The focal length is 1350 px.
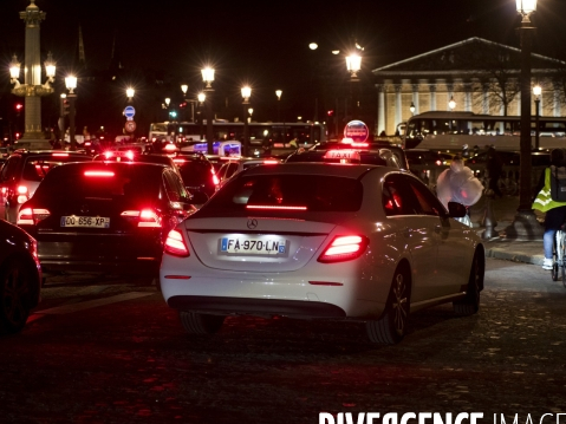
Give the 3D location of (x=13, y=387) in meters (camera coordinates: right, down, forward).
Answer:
(-1.62, 1.06, 8.09)

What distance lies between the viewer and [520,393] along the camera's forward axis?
8.14 metres

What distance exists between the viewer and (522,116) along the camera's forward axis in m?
23.0

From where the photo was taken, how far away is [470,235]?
1240 cm

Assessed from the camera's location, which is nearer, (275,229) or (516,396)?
(516,396)

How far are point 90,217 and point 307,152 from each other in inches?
264

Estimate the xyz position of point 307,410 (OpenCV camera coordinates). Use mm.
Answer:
(137, 1097, 7470)

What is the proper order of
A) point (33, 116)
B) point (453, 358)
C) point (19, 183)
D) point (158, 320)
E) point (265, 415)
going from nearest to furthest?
1. point (265, 415)
2. point (453, 358)
3. point (158, 320)
4. point (19, 183)
5. point (33, 116)

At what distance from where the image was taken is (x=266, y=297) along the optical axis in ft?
31.8

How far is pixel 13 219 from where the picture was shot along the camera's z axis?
1757cm

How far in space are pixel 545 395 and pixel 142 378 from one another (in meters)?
2.49

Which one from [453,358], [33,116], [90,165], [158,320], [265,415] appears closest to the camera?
[265,415]

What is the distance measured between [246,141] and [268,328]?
139 feet

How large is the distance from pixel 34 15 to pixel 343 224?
180 feet

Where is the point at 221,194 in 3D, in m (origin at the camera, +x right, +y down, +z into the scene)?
(-0.49, -0.14, 10.68)

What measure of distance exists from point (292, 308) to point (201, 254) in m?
0.83

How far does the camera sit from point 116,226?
14.0m

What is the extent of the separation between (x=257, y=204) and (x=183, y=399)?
3.00 m

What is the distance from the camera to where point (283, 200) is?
10.7m

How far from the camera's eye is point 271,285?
9.67 m

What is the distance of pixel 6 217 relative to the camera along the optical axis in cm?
1869

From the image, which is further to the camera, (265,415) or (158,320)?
(158,320)

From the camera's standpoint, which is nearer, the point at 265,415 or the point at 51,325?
the point at 265,415
